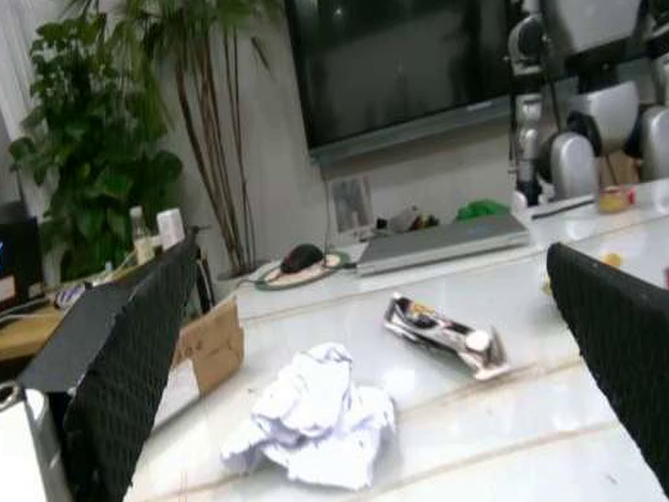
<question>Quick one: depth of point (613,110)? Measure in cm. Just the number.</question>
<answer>96.5</answer>
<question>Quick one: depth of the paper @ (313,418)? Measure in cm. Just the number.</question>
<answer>34.0</answer>
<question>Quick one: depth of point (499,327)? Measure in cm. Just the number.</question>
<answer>47.3</answer>
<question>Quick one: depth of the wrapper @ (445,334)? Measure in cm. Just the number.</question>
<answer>42.7</answer>
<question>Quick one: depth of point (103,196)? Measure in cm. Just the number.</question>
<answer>239.4</answer>
